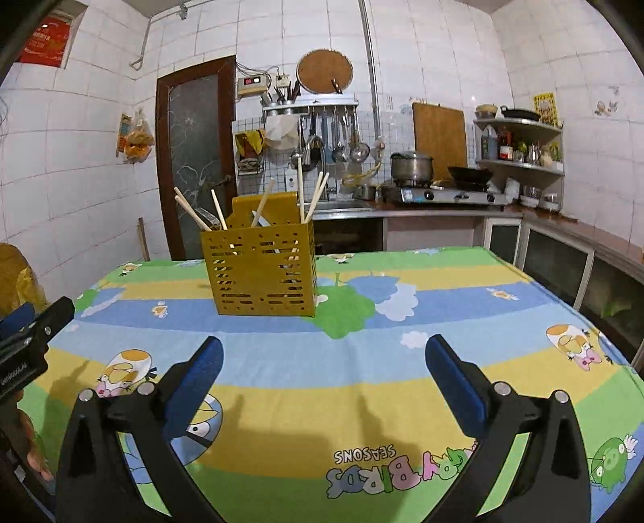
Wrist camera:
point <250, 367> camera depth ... 25 cm
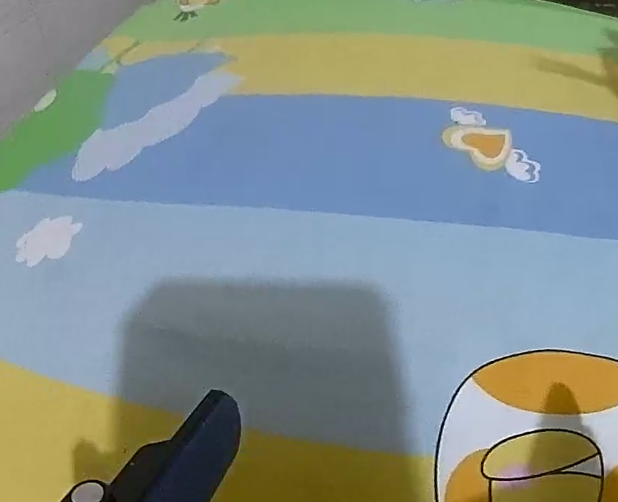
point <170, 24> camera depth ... 39 cm
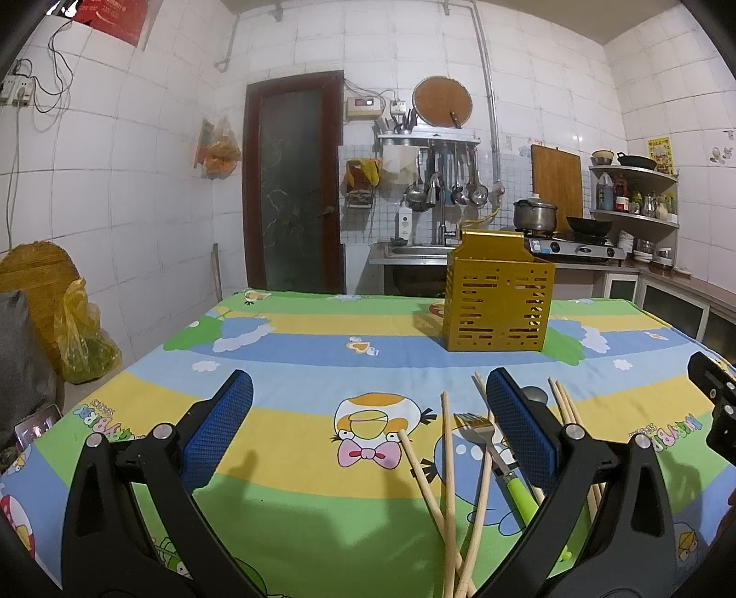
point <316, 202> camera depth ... 163 cm
